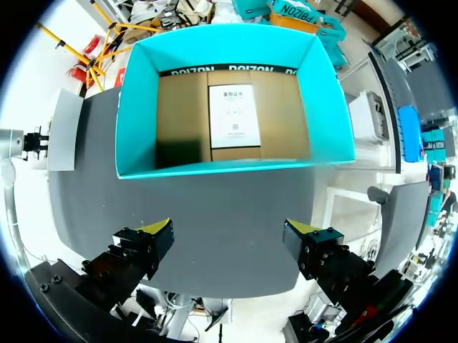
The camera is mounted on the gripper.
For a 7.2 centimeters opening, is the white label narrow enough? True or false?

False

